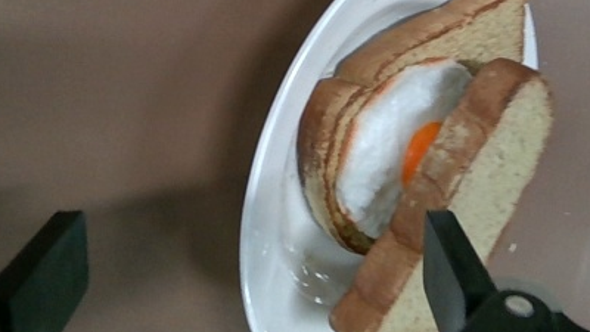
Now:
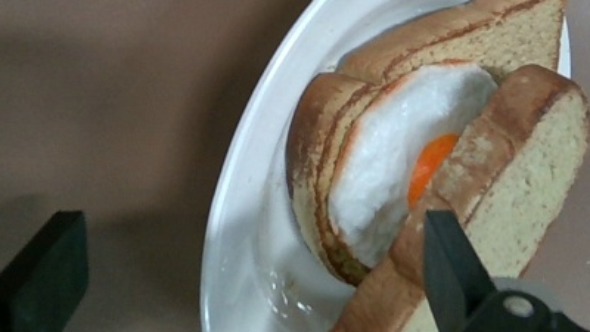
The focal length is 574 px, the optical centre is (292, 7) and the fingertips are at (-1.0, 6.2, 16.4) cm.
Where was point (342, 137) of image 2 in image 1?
[344, 134]
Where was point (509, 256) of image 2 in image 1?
[490, 218]
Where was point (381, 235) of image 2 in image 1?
[381, 211]
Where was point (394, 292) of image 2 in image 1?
[396, 258]
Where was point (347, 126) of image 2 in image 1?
[347, 123]
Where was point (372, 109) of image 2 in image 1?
[367, 108]
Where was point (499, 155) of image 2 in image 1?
[474, 139]
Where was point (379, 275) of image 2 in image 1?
[382, 244]
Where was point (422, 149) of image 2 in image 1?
[411, 137]
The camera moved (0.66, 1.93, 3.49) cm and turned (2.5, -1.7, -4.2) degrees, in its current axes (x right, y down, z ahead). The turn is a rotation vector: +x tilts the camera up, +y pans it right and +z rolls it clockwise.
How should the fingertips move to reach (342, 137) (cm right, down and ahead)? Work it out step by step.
Same point in image 1: (344, 134)
Lens distortion: small
With the camera's turn undone = (344, 134) rotated by (-2.5, 1.7, 4.2) degrees = (351, 165)
Parallax in y = 165 − 137 = 28 px
Pixels from centre = 165 − 7 = 158 px
Depth = (focal length × move down − pixels from centre × move ahead) / parallax = (574 × 1.93 − 158 × 3.49) / 28 = (1107.82 − 551.42) / 28 = 556.4 / 28 = 19.9 cm
Right of the camera = (x − centre x) × depth / focal length = (342 − 292) × 19.9 / 574 = 1.7 cm
Down from the camera = (y − centre y) × depth / focal length = (137 − 7) × 19.9 / 574 = 4.5 cm
Offset = (right, down, depth) − fingertips = (1.7, 4.5, 19.9) − (-1.0, 6.2, 16.4) = (2.7, -1.7, 3.5) cm
Between the fingers? no
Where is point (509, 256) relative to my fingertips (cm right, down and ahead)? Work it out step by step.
Same point in image 1: (490, 218)
Lens distortion: small, but the shift is too small to rely on once the turn is undone
Depth by eye ≈ 22.9 cm
Right of the camera ≈ 8.8 cm
Down from the camera ≈ 10.0 cm
Offset = (right, down, depth) − fingertips = (8.8, 10.0, 22.9) − (-1.0, 6.2, 16.4) = (9.8, 3.8, 6.5) cm
Between the fingers? no
